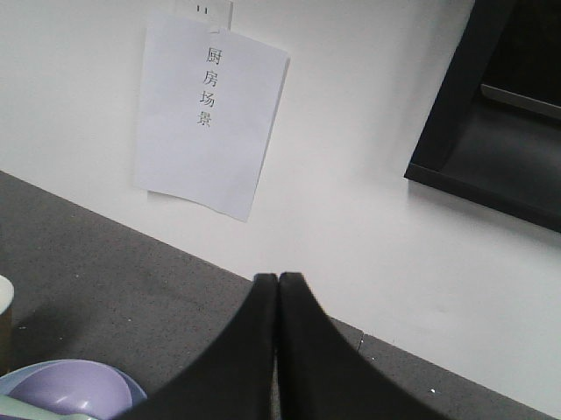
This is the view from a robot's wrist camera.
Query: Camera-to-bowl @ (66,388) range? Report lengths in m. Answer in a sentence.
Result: The range from the camera to the bowl @ (66,388) is 0.508 metres.
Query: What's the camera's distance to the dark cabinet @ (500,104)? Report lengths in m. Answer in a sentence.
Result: The distance from the camera to the dark cabinet @ (500,104) is 0.467 metres.
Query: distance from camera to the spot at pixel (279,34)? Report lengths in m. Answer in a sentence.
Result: From the viewpoint of this photo, the spot at pixel (279,34) is 0.577 metres away.
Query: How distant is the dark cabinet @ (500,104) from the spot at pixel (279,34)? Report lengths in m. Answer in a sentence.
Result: From the spot at pixel (279,34) to the dark cabinet @ (500,104) it is 0.284 metres.
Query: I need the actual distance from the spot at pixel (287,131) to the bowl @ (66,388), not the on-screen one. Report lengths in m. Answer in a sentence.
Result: The bowl @ (66,388) lies at a distance from the spot at pixel (287,131) of about 0.425 metres.
